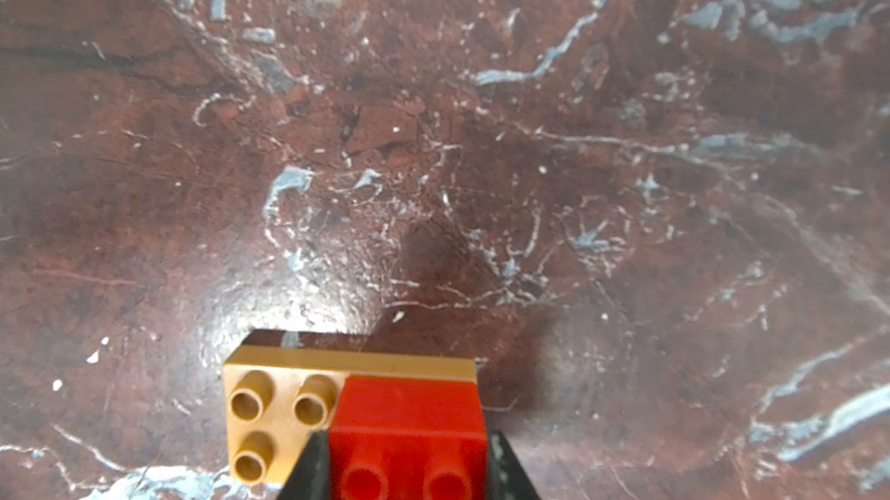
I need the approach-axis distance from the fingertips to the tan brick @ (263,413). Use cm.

1.4

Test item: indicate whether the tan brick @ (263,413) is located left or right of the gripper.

left

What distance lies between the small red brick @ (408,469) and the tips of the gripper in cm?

1.0

